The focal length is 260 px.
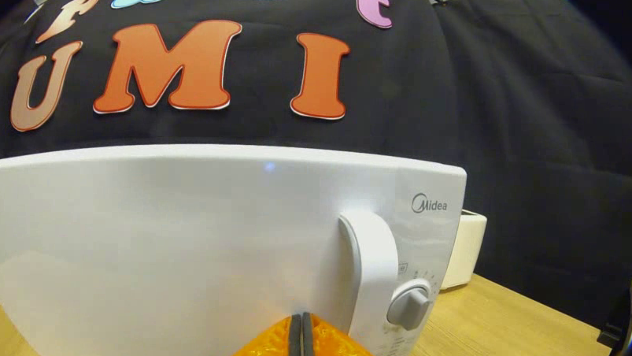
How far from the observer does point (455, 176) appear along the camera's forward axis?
0.531 feet

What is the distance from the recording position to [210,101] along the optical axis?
1.859 feet

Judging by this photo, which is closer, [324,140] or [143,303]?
[143,303]

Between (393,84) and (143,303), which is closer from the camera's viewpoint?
(143,303)

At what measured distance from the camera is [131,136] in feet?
1.66

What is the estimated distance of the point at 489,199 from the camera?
1.988 ft

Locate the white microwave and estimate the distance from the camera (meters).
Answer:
(168, 252), 0.112 meters

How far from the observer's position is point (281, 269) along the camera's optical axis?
0.13 meters

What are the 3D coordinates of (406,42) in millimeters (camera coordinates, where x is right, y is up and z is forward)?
(306, 518, 686)

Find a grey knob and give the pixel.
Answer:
(410, 306)

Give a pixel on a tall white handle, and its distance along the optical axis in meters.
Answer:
(371, 268), 0.119 meters

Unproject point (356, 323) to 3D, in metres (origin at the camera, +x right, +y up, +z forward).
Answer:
(0.025, -0.093, 0.121)

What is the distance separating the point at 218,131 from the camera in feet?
1.92

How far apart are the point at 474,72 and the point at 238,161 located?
909 mm

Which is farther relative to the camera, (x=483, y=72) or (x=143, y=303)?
(x=483, y=72)

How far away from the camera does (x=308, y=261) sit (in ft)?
0.45

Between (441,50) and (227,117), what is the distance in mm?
737

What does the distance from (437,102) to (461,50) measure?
33.6 centimetres

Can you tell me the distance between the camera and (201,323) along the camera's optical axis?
119mm

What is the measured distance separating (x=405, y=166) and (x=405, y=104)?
1.907ft
